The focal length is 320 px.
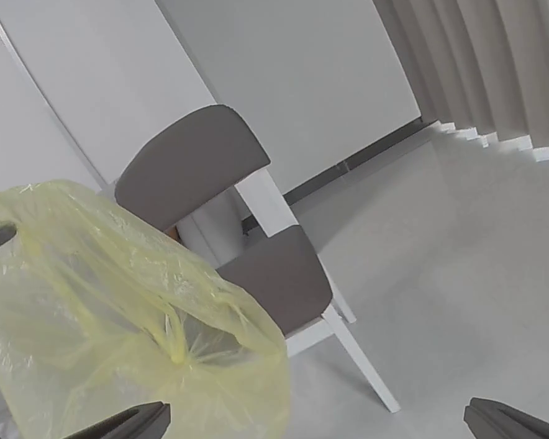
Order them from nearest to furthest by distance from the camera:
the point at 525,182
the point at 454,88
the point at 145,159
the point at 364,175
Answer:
the point at 145,159 → the point at 525,182 → the point at 454,88 → the point at 364,175

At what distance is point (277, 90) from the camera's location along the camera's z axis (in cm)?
197.8

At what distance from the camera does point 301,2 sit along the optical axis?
5.888 feet

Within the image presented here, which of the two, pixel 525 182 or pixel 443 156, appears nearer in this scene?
pixel 525 182

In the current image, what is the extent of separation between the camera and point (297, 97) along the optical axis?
2.005m

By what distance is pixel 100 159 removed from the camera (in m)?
1.682

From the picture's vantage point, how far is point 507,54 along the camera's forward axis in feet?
3.706

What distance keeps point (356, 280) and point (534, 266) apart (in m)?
0.641

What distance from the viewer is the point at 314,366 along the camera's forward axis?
38.02 inches

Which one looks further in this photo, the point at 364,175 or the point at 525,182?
the point at 364,175

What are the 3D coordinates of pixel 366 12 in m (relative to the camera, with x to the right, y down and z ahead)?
(0.555, -1.352, 1.841)

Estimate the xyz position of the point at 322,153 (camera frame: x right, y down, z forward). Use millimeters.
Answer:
(316, -446, 2147)

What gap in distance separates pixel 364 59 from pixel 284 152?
0.809 metres

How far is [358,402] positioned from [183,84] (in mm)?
1279

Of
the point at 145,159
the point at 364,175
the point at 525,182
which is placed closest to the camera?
the point at 145,159

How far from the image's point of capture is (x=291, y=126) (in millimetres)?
2066

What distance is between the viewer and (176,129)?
0.792m

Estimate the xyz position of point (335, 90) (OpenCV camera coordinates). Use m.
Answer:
(0.380, -0.844, 2.008)

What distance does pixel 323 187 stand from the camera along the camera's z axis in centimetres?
222.1

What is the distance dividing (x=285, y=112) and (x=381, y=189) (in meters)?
0.798

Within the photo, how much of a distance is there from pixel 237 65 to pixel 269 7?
40.7 cm

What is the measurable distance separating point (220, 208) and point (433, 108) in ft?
5.190

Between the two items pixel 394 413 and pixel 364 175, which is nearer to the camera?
pixel 394 413
